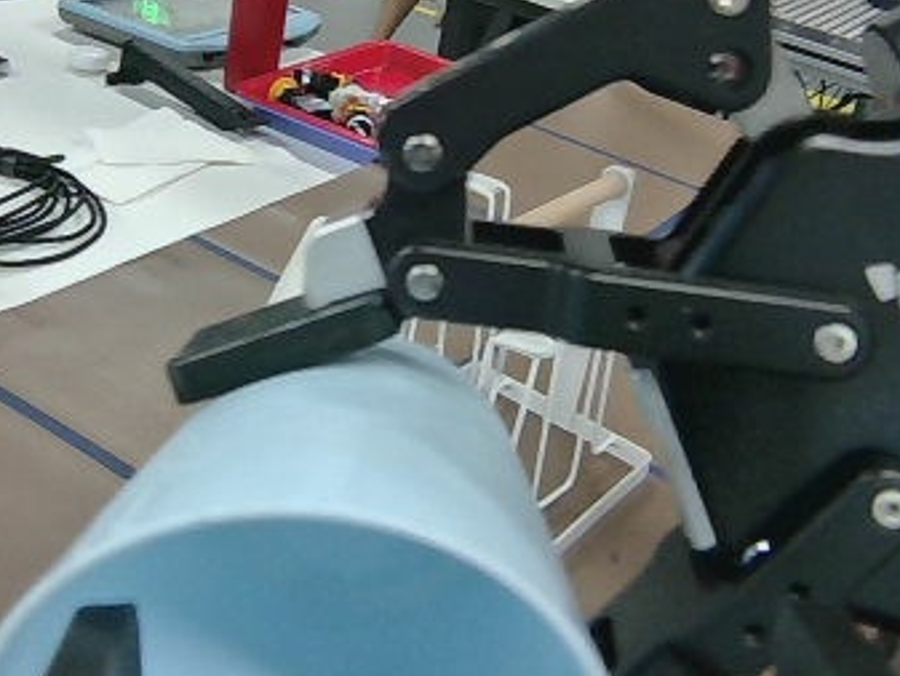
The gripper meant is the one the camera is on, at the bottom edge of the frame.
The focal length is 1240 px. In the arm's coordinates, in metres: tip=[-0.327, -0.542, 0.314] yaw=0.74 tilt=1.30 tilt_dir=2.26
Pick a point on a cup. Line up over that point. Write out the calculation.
Cup: pixel (367, 661)
Where the gripper would land: (474, 644)
Gap right in the picture ≈ -0.011 m
Gap up in the picture ≈ 0.017 m
Picture right, in the arm's axes = (cos(yaw), sin(yaw)) = (cos(0.74), sin(0.74)) = (0.738, 0.674)
Picture up, in the arm's axes = (-sin(yaw), cos(yaw)) = (-0.674, 0.738)
Move = gap right · picture right + gap up · picture up = -0.011 · (0.738, 0.674) + 0.017 · (-0.674, 0.738) = (-0.020, 0.005) m
New position = tip + move = (-0.327, -0.542) + (-0.020, 0.005) = (-0.347, -0.537) m
Length of the move = √((-0.020)² + 0.005²) = 0.021 m
Lined up already (within 0.02 m)? 0.021 ≥ 0.02, so no
